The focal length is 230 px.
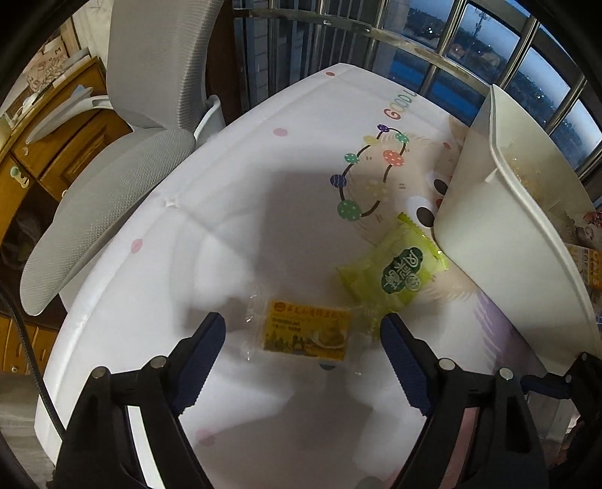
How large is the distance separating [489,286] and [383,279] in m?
0.094

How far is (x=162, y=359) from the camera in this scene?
70 millimetres

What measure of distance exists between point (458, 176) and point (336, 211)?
0.355 feet

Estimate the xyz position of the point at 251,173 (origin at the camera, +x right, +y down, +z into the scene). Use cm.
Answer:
(-3.6, -6.1, 16.3)

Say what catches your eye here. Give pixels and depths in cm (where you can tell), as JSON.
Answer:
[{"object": "grey office chair", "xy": [124, 151]}, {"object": "white bin", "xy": [500, 211]}, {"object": "wooden desk", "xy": [85, 143]}, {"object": "green snack packet", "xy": [395, 273], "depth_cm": 12.5}, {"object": "yellow snack packet", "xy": [307, 332], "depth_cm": 10.6}]

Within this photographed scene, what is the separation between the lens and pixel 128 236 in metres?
0.137

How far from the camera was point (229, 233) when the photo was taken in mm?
144

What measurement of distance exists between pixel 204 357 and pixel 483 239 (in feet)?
0.529

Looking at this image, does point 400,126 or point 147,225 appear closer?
point 147,225

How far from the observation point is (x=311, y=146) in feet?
0.582

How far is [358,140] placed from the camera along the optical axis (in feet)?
0.609

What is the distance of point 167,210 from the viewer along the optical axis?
0.482ft

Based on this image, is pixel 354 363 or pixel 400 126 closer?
pixel 354 363

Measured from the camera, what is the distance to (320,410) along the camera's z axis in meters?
0.110

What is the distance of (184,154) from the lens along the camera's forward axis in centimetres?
16.9

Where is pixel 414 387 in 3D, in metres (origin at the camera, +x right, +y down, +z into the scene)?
(0.044, 0.050, 0.070)

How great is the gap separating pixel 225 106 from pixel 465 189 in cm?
66.3

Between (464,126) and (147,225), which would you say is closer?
(147,225)
